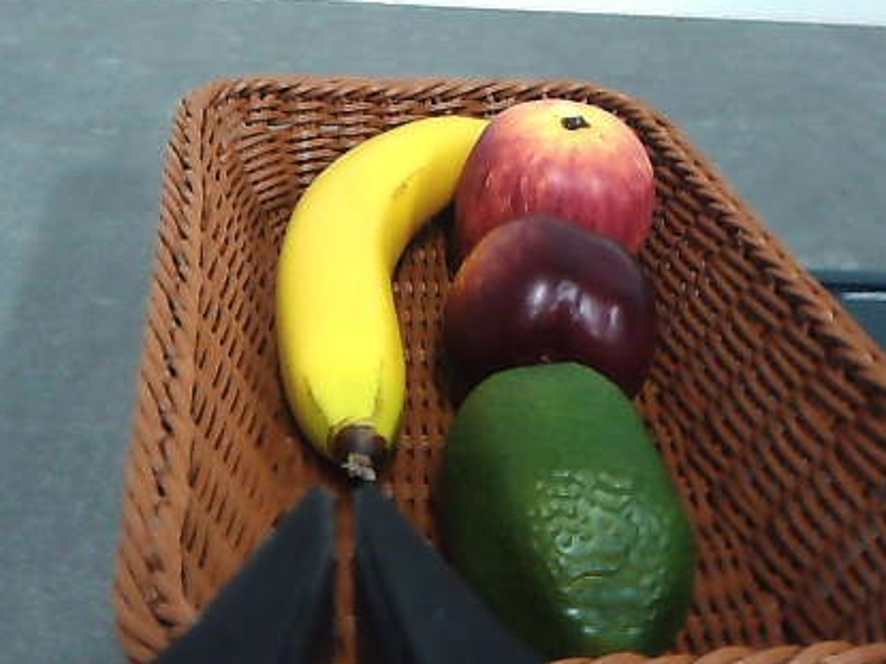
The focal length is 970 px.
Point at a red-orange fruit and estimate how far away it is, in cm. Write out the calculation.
Pixel: (558, 169)
Endpoints: (462, 177), (654, 177)
Apparent size = 654 − 462 = 192 px
Real size ≈ 6.6 cm
Depth = focal length × real size / apparent size = 970 × 6.6 / 192 = 33.3 cm
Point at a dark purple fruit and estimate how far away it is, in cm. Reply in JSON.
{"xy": [551, 302], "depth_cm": 27.5}
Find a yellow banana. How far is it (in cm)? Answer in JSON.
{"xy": [351, 270], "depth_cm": 30.0}
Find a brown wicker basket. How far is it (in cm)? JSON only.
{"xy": [212, 387], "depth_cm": 24.7}
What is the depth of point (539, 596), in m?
0.204
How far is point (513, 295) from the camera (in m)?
0.278
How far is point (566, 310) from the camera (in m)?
0.274
